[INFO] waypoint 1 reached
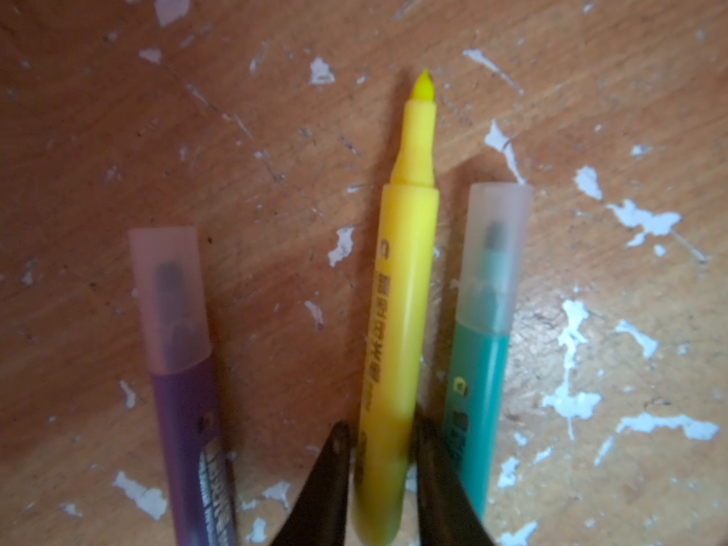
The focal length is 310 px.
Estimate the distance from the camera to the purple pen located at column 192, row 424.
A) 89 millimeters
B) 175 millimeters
A
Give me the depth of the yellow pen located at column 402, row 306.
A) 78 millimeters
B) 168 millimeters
A
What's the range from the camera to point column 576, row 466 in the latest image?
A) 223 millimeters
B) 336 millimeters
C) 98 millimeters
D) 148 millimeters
C
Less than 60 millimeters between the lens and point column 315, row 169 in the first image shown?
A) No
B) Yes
A
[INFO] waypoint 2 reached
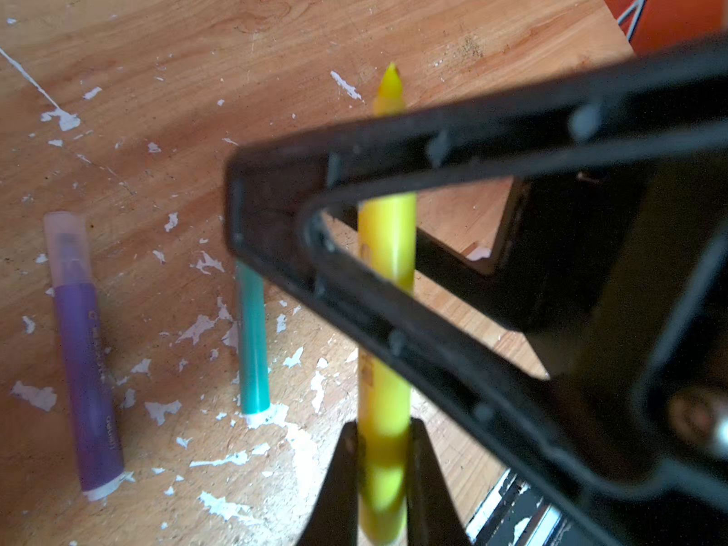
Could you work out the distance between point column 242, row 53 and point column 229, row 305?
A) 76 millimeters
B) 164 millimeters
B
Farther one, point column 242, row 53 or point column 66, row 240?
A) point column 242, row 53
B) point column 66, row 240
A
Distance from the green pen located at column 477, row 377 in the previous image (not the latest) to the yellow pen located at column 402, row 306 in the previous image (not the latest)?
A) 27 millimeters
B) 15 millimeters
A
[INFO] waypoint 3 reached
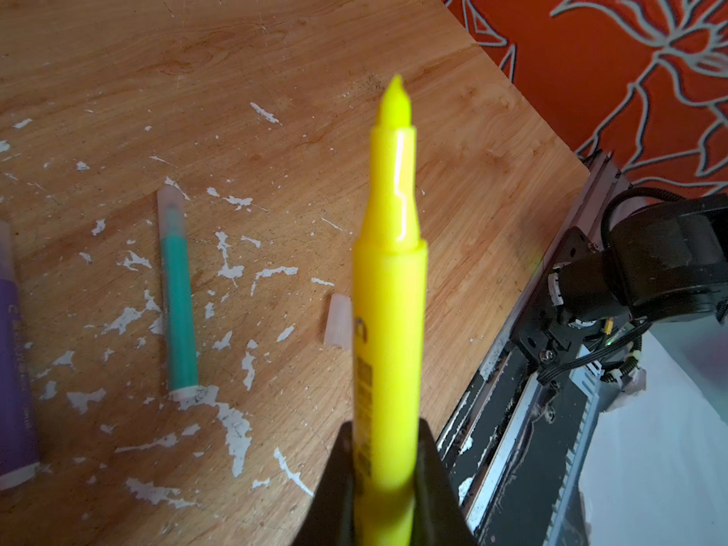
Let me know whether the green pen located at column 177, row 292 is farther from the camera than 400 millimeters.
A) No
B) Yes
A
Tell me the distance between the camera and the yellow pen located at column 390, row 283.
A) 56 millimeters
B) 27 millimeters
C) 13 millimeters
A
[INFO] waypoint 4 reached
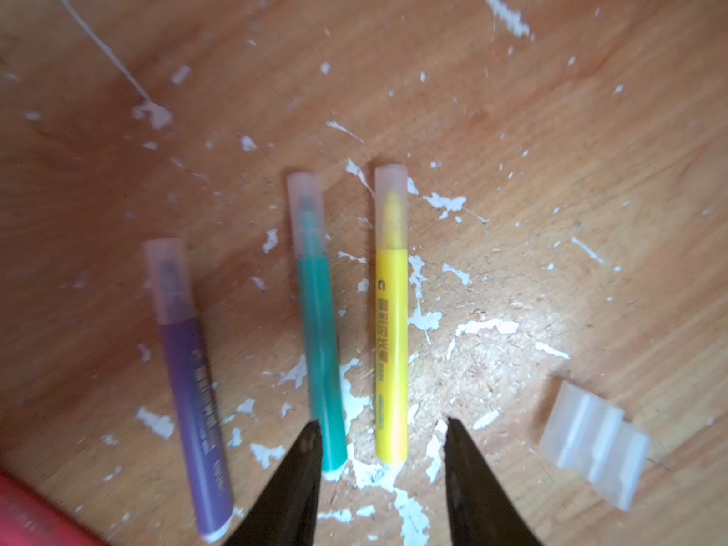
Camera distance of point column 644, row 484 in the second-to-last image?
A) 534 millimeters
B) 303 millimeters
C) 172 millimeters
B
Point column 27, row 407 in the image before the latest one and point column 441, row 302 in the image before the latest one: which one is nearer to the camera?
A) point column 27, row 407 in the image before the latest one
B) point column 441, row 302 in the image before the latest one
A
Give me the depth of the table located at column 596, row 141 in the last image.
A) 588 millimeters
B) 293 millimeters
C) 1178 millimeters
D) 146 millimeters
D
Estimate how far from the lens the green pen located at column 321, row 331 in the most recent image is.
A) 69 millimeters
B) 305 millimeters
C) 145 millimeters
C
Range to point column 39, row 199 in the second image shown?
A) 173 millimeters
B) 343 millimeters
A
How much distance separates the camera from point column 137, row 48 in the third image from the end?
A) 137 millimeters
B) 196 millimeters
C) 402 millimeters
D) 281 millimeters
B
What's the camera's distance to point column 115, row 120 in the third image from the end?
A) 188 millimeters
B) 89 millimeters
A
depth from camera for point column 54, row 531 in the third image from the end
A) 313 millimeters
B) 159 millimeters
B
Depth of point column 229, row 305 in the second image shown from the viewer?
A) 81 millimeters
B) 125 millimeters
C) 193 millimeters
C
